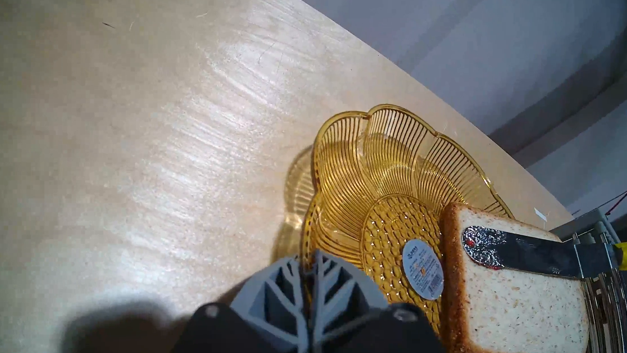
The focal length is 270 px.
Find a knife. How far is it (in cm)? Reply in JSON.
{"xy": [495, 249], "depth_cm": 16.8}
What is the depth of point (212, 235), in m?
0.120
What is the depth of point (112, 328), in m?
0.083
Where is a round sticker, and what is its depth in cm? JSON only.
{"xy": [422, 267], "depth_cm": 16.3}
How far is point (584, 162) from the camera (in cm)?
175.8
